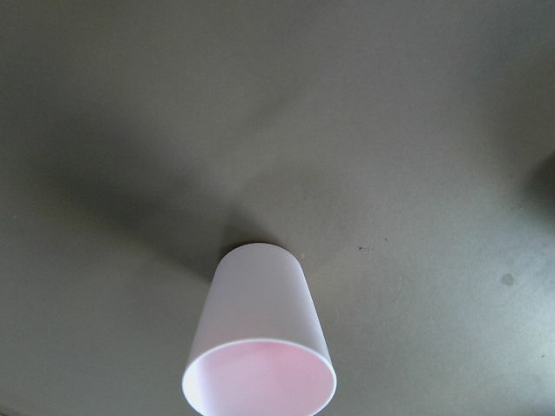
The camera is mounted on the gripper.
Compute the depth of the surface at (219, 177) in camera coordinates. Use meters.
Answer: 0.229
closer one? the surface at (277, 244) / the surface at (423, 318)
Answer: surface at (277, 244)
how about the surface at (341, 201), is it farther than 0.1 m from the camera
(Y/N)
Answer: Y.
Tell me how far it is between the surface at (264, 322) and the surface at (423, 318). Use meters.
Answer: 0.167
